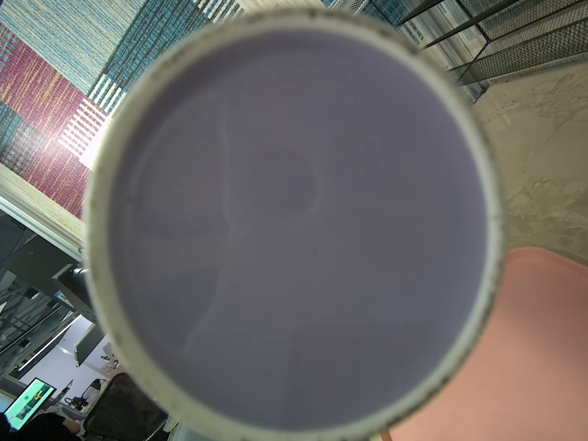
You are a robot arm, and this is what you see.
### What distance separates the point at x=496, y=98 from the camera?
53.9 cm

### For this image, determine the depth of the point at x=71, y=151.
63.5 cm

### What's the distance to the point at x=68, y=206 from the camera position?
67.3 cm

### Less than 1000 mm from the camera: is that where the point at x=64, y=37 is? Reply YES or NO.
YES

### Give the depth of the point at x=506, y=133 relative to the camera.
44.5 cm

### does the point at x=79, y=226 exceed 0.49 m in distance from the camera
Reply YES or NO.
YES

